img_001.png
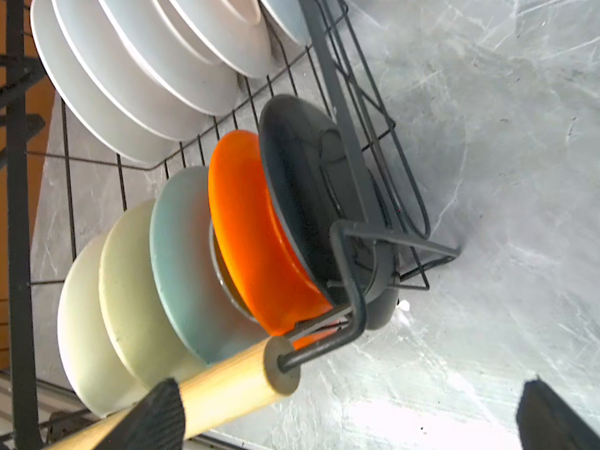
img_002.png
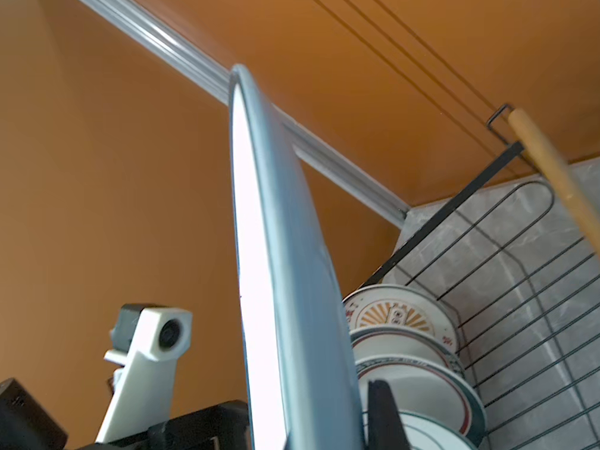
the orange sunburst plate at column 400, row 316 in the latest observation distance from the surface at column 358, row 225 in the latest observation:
40.4 centimetres
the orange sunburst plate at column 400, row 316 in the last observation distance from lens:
53.6 centimetres
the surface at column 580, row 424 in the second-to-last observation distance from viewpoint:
7.6 centimetres
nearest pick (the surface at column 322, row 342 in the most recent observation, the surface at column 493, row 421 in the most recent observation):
the surface at column 322, row 342 in the most recent observation
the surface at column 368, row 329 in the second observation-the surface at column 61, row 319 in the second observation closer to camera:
the surface at column 368, row 329 in the second observation
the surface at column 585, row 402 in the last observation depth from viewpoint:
38.7 centimetres
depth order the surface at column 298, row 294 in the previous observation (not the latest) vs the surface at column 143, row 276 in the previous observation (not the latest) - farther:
the surface at column 143, row 276 in the previous observation (not the latest)
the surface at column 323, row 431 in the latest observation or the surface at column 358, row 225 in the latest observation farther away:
the surface at column 358, row 225 in the latest observation
